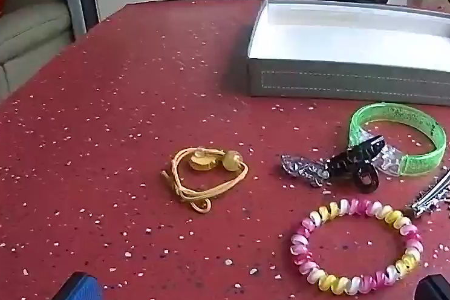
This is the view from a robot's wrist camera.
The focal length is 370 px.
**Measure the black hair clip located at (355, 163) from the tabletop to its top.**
~2 centimetres

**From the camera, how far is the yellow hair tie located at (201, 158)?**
~25 centimetres

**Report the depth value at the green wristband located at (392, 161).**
~24 centimetres

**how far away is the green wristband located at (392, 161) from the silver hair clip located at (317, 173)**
~5 centimetres

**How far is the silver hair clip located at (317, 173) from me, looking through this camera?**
~24 centimetres

